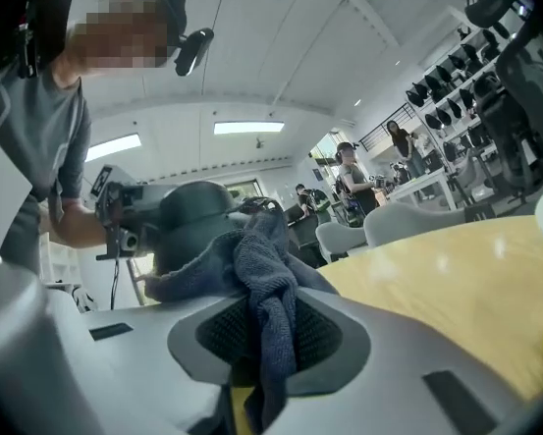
- What's the depth to point (182, 149)? Answer in feet. Roughly is fine. Digits only.
= 8
- Quick one: depth of point (273, 73)? Answer in feet. Roughly is fine. Digits only.
= 5
- What's nearer the camera in this picture, point (295, 162) or point (255, 82)?
= point (255, 82)
